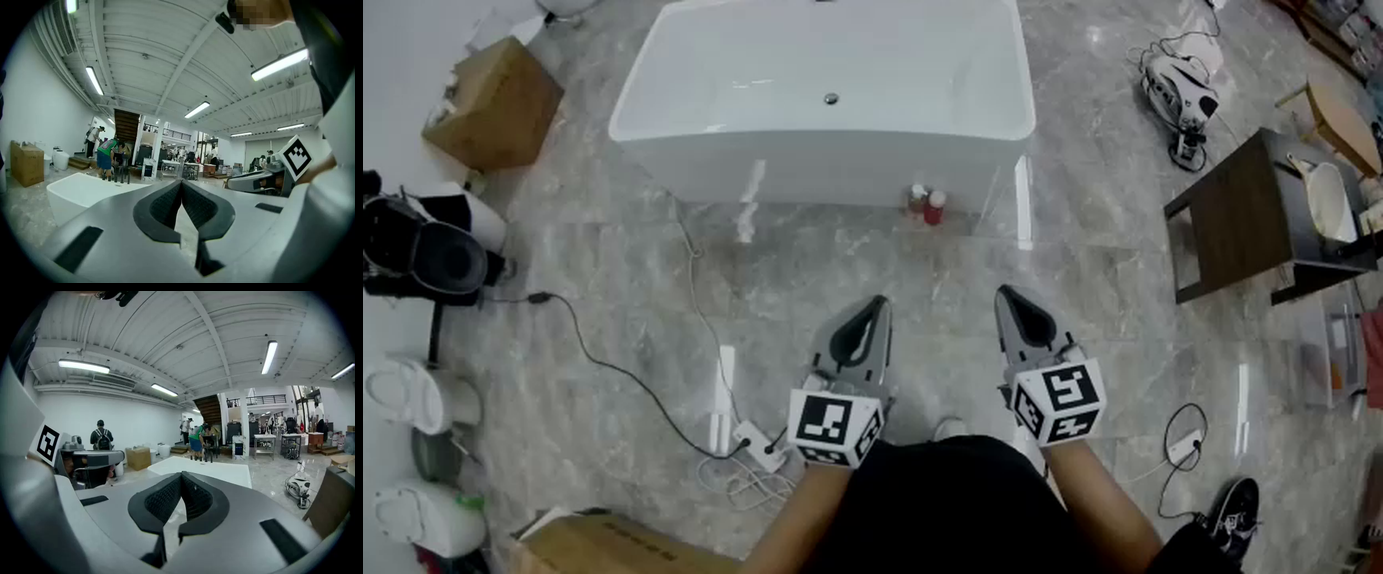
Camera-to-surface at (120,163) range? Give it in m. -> The distance between the lens and the surface at (120,163) is 3.04 metres.
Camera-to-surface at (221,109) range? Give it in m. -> The distance between the lens and the surface at (221,109) is 2.63 metres.
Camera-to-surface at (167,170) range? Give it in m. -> The distance between the lens and the surface at (167,170) is 4.04 metres.
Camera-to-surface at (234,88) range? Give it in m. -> The distance between the lens and the surface at (234,88) is 1.65 metres.
